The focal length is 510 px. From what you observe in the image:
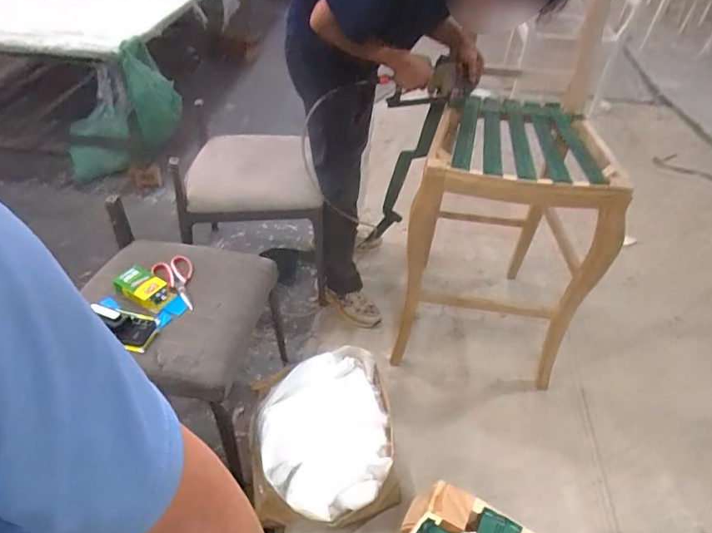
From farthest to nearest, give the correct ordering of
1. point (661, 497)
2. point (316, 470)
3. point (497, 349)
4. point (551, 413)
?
1. point (497, 349)
2. point (551, 413)
3. point (661, 497)
4. point (316, 470)

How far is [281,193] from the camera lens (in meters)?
1.625

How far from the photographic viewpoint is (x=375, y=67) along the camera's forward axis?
1.478 meters

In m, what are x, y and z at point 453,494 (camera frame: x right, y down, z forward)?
(0.121, 0.284, 0.624)

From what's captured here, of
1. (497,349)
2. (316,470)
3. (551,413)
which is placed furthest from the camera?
(497,349)

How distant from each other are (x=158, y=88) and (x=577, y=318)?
191.5 cm

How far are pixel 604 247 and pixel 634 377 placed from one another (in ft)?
2.110

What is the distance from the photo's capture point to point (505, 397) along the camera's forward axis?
5.175 feet

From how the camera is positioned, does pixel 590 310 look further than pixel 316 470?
Yes

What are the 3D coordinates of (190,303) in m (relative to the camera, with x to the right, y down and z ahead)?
(-0.413, 0.094, 1.237)

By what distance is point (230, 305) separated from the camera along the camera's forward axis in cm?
118.4

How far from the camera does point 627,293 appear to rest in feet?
6.370

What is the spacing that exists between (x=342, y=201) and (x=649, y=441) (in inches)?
46.13

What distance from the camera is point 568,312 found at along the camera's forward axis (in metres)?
1.449

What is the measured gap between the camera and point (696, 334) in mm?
1817

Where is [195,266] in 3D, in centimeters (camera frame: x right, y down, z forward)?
(-44.4, 0.0, 137.5)

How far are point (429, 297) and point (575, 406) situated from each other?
55.7 centimetres

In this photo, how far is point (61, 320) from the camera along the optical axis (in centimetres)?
21.1

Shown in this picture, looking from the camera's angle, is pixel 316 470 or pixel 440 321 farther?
pixel 440 321

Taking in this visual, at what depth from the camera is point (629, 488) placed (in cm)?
137.9

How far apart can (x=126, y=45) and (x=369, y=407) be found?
1.794m

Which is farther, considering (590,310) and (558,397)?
(590,310)

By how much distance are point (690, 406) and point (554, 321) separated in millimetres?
537
